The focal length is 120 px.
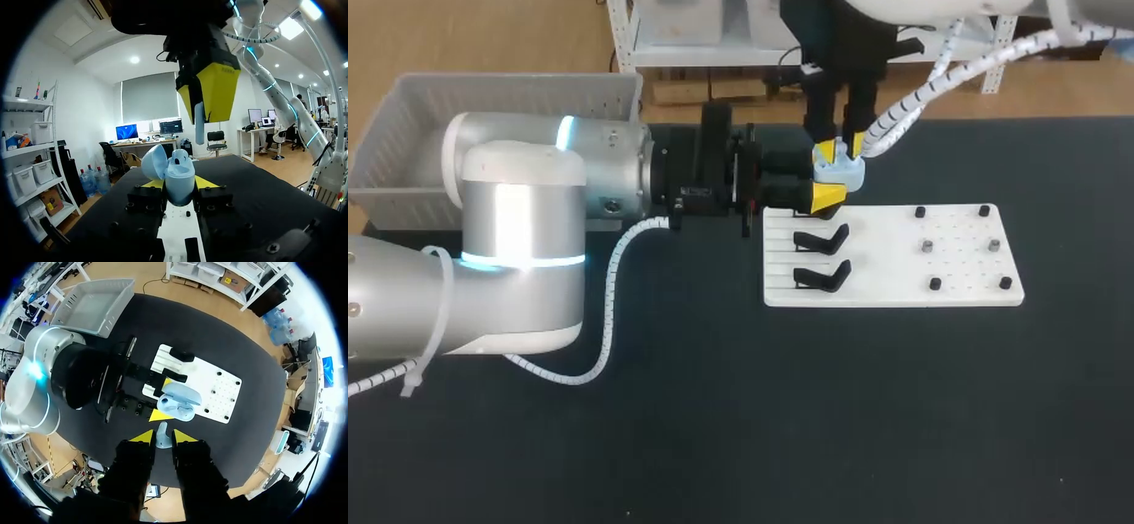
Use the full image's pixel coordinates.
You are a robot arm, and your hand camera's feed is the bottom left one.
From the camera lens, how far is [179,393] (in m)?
0.128

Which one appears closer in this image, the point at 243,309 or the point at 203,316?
the point at 203,316

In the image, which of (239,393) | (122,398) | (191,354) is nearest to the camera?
(122,398)

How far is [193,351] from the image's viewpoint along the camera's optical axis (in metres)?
0.335

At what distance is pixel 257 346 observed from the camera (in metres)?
0.345

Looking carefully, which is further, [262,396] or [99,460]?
[262,396]

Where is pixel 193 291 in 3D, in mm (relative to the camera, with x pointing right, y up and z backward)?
(338, 1272, -1072)

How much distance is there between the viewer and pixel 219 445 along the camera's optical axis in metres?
0.344

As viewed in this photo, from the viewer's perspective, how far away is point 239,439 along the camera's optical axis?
0.348 m

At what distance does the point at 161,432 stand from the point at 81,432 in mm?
406

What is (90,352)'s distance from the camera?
92 mm

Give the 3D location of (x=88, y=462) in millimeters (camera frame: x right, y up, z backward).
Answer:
(-650, -592, -628)

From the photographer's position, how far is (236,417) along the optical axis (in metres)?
0.345

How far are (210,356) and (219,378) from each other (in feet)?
0.238

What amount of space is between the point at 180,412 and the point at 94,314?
0.483 metres

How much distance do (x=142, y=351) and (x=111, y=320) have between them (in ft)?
0.492

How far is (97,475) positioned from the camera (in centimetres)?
73.4
